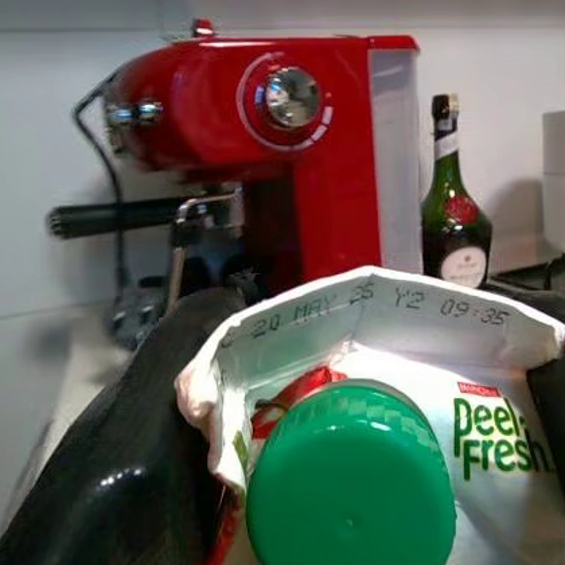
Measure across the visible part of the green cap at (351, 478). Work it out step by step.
Physical size ~ 2.4 cm
Edge pixels: (250, 478), (448, 478)
Apparent size = 448 - 250 = 198 px
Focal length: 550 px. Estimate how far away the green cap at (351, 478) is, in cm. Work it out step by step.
Distance from the camera = focal length * physical size / apparent size = 550 * 2.4 / 198 = 6.7 cm
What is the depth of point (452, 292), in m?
0.082
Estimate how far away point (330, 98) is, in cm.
41.6
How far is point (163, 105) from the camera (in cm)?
38.5
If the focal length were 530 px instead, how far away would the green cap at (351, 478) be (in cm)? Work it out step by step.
Distance from the camera = focal length * physical size / apparent size = 530 * 2.4 / 198 = 6.4 cm
